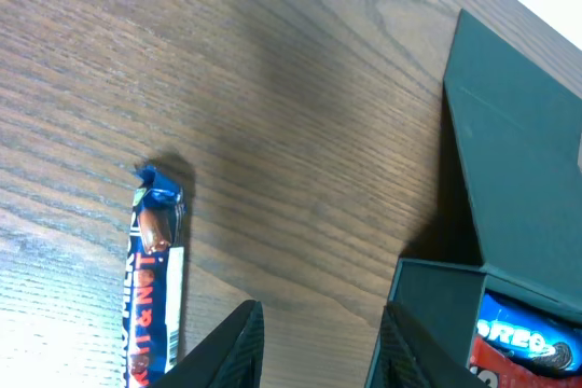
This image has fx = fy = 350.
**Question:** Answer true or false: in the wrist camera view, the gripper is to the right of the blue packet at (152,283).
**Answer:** True

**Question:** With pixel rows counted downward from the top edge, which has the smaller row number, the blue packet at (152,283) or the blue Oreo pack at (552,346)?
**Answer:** The blue packet

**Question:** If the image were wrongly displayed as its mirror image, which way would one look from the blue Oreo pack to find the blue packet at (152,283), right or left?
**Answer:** Right

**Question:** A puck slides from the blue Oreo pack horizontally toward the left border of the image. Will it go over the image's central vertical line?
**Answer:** Yes

